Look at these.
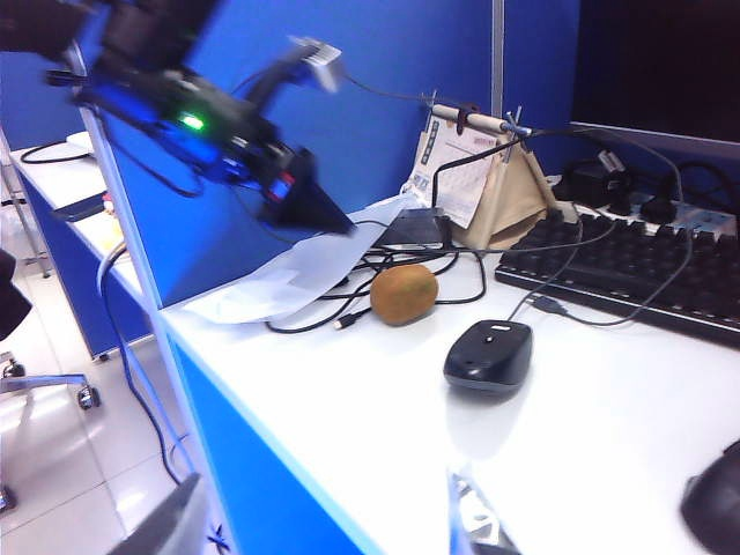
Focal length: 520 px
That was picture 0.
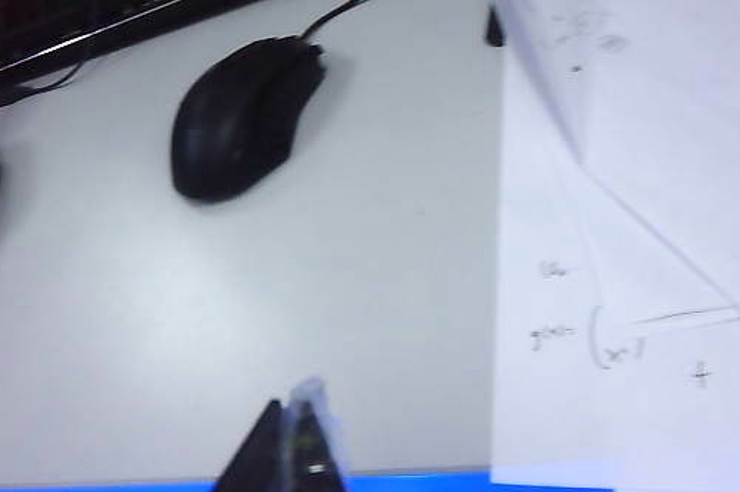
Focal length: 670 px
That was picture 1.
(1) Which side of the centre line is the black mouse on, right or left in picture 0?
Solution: right
